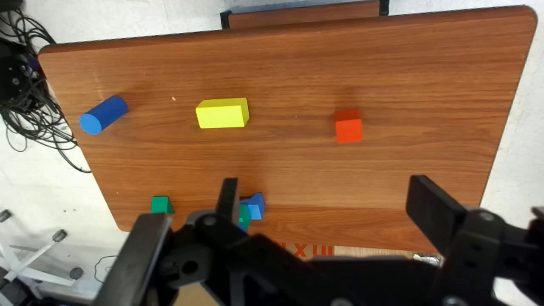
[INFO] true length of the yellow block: 65 millimeters
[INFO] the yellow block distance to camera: 387 millimeters
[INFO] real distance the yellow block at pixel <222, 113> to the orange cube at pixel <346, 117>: 152 millimeters
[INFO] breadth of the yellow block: 36 millimeters
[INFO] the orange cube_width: 30 millimeters
